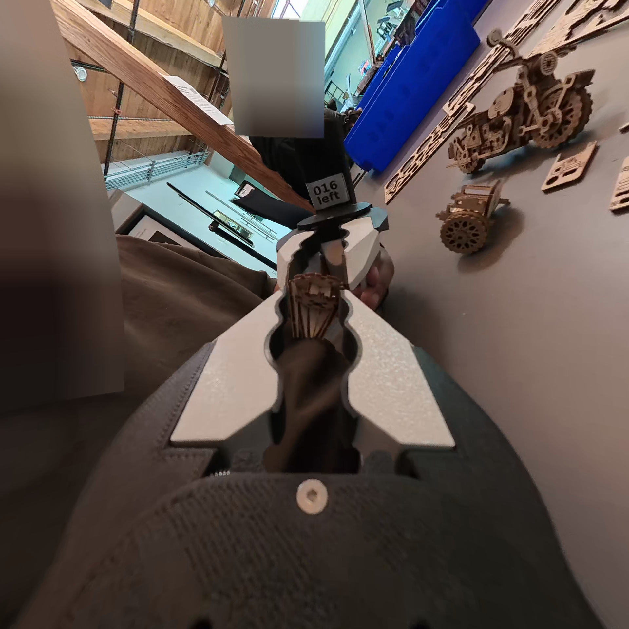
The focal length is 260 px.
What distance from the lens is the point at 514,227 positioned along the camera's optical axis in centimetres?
19.1

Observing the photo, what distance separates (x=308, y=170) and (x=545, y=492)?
0.901ft

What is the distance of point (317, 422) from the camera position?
0.254 metres

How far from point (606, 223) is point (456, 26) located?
22.90 inches

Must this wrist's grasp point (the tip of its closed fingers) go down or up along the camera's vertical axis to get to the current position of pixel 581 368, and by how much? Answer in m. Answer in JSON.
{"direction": "down", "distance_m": 0.038}

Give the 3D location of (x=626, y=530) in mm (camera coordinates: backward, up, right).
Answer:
(-85, -69, 101)

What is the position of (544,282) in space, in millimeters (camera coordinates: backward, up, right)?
(-151, 18, 132)

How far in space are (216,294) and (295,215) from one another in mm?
1184

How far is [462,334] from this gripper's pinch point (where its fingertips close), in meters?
0.109

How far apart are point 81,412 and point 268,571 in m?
0.237

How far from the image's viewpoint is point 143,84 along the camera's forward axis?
1.621 metres

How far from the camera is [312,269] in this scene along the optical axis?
0.760 feet

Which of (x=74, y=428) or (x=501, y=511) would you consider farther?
(x=74, y=428)

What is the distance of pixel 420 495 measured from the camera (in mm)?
50

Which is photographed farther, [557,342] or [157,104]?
[157,104]

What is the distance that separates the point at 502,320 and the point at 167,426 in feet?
0.592

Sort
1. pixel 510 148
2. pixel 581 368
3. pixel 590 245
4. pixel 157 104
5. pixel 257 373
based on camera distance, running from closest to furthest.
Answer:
pixel 257 373
pixel 581 368
pixel 590 245
pixel 510 148
pixel 157 104

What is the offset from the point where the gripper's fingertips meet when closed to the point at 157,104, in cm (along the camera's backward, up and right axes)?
(-152.4, 132.1, -99.6)

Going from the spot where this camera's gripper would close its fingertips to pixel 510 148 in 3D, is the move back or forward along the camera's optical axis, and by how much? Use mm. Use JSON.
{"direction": "forward", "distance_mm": 75}

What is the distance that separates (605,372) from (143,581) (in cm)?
16.2

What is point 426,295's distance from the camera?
23.7cm

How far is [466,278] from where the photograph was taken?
0.672 feet

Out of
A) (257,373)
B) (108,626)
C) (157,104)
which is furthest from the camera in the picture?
(157,104)

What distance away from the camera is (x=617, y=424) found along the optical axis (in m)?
0.099

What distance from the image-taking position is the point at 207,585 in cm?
4.0

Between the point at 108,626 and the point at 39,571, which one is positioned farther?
the point at 39,571

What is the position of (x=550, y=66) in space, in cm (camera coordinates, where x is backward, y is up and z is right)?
(-18.4, 17.3, 16.4)
